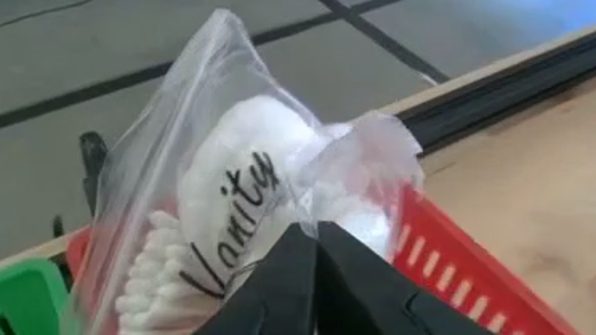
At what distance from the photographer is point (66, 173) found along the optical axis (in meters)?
1.53

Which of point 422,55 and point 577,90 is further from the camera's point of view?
point 422,55

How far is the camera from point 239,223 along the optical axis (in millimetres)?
135

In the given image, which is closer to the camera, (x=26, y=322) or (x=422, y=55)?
(x=26, y=322)

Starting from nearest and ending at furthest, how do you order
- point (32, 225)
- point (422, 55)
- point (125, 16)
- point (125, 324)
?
point (125, 324)
point (32, 225)
point (422, 55)
point (125, 16)

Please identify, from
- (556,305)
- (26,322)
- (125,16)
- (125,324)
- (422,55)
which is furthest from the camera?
(125,16)

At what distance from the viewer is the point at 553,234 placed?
24.9 cm

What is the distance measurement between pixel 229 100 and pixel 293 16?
2.15 metres

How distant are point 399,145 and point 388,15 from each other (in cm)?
218.9

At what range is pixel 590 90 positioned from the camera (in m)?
0.34

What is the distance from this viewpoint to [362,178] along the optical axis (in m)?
0.14

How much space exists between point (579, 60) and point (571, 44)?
0.53 inches

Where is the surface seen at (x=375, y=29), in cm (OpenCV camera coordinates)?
(31.6, -56.7, 213.1)

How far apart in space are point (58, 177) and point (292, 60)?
926mm

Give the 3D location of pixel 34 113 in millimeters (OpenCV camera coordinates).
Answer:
(-914, -189, 1742)

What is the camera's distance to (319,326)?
93mm

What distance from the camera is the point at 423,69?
1.92m

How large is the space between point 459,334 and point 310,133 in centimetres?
8.8

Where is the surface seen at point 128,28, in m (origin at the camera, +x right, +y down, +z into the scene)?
(-0.717, -0.591, 2.142)

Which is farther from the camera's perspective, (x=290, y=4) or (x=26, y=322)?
(x=290, y=4)

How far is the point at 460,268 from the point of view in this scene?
0.17 meters

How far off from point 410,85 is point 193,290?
5.868 feet

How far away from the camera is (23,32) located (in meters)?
2.12
